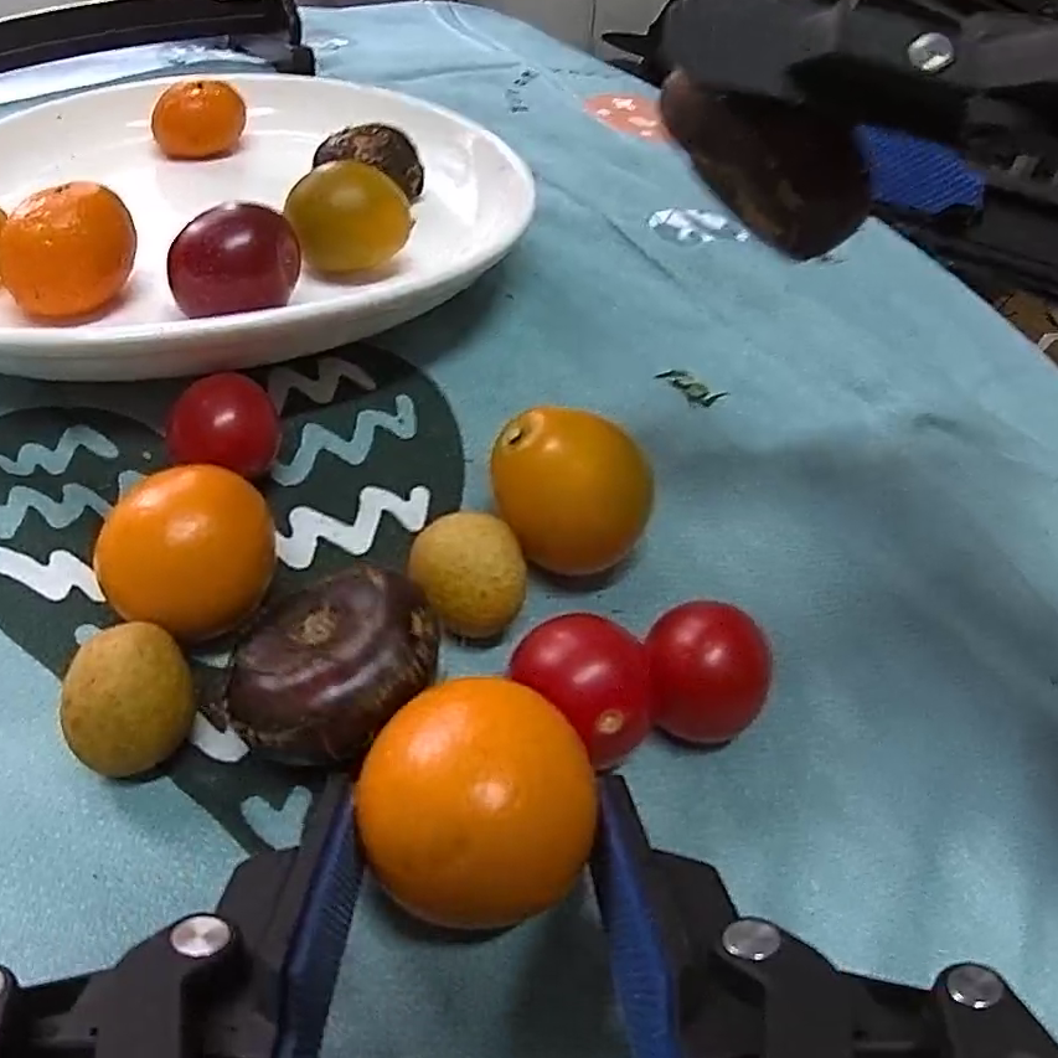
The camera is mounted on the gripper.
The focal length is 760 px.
For the white oval plate and the yellow-orange fruit, which is farther from the camera? Format: JSON
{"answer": "white oval plate"}

For my lab report, what is the width of the large orange? [centimeters] Format: JSON
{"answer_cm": 3.6}

will need to grip the yellow-orange fruit, how wide is it
[centimeters] Format: JSON
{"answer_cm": 3.7}

